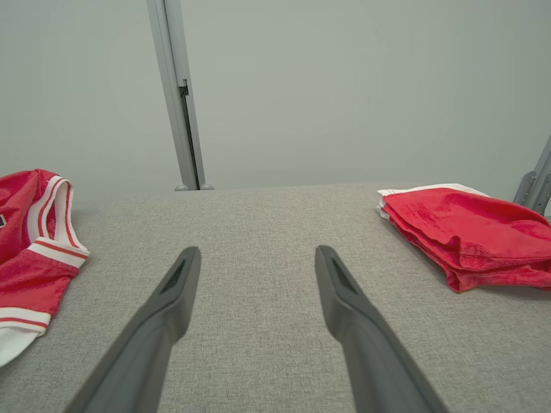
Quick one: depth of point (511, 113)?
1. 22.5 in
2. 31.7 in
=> 2
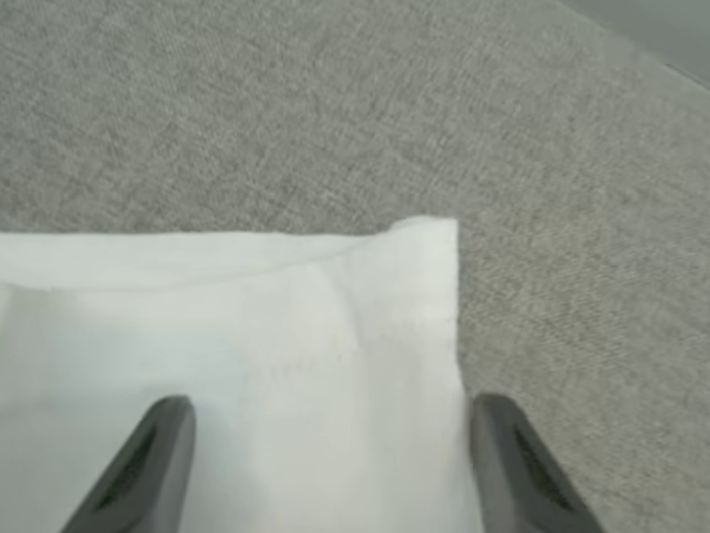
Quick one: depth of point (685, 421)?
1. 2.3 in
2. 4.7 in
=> 2
